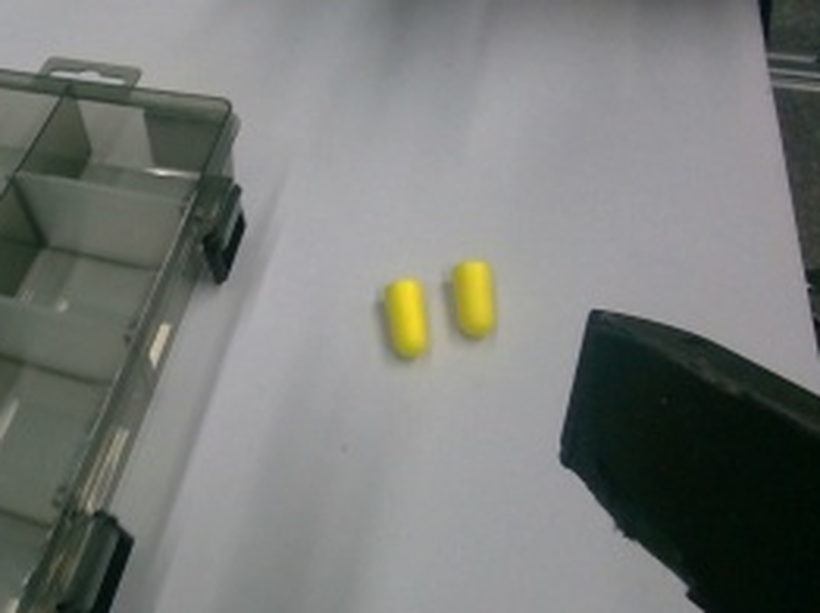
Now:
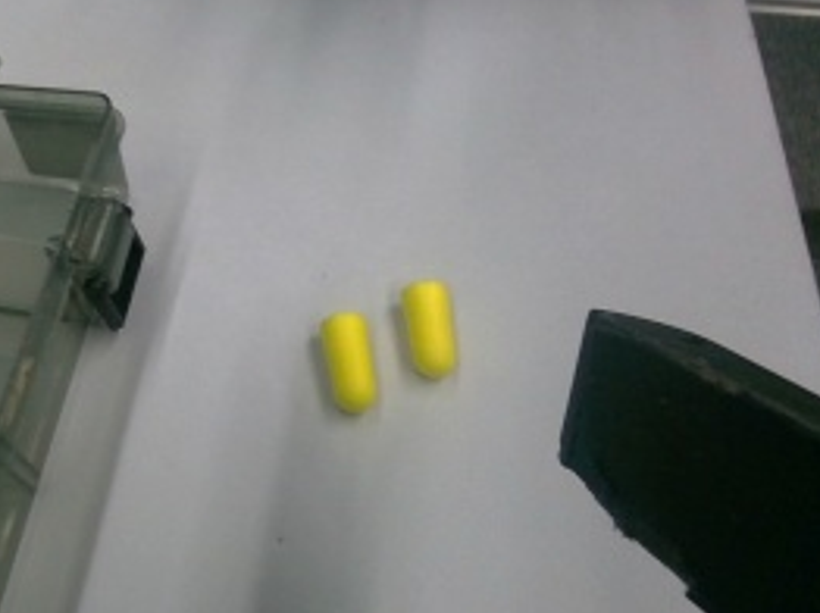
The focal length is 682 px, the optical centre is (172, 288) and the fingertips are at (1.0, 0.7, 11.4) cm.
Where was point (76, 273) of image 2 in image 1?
[198, 231]
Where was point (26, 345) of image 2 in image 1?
[150, 292]
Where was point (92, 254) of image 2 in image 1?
[212, 216]
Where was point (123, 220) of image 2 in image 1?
[234, 196]
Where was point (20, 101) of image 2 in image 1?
[158, 102]
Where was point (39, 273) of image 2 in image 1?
[168, 231]
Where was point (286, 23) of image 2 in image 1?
[366, 57]
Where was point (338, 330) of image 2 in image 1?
[399, 294]
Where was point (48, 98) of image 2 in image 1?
[181, 101]
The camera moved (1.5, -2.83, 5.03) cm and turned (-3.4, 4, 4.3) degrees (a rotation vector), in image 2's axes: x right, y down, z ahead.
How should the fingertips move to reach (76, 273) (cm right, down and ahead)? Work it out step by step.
In image 1: (198, 231)
Lens distortion: small
Without the rotation = (198, 231) rotated by (3.4, -4, -4.3) degrees = (145, 190)
Parallax in y = 190 − 273 = -83 px
Pixels from centre = 190 − 288 = -98 px
Depth = (focal length × move down − pixels from centre × move ahead) / parallax = (682 × (-2.83) − (-98) × 5.03) / (-83) = (-1930.06 − (-492.94)) / (-83) = -1437.12 / (-83) = 17.3 cm
Right of the camera = (x − centre x) × depth / focal length = (76 − 172) × 17.3 / 682 = -2.4 cm
Down from the camera = (y − centre y) × depth / focal length = (273 − 288) × 17.3 / 682 = -0.4 cm
Offset = (right, down, depth) − fingertips = (-2.4, -0.4, 17.3) − (1.0, 0.7, 11.4) = (-3.4, -1.1, 5.9) cm
If I closed now, would that point be between the fingertips? no
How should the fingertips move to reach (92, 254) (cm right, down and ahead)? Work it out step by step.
In image 1: (212, 216)
Lens distortion: small
Without the rotation = (212, 216) rotated by (3.4, -4, -4.3) degrees = (157, 174)
Parallax in y = 174 − 254 = -80 px
Pixels from centre = 174 − 288 = -114 px
Depth = (focal length × move down − pixels from centre × move ahead) / parallax = (682 × (-2.83) − (-114) × 5.03) / (-80) = (-1930.06 − (-573.42)) / (-80) = -1356.64 / (-80) = 17.0 cm
Right of the camera = (x − centre x) × depth / focal length = (92 − 172) × 17.0 / 682 = -2.0 cm
Down from the camera = (y − centre y) × depth / focal length = (254 − 288) × 17.0 / 682 = -0.8 cm
Offset = (right, down, depth) − fingertips = (-2.0, -0.8, 17.0) − (1.0, 0.7, 11.4) = (-3.0, -1.5, 5.6) cm
If I closed now, would that point be between the fingertips? no
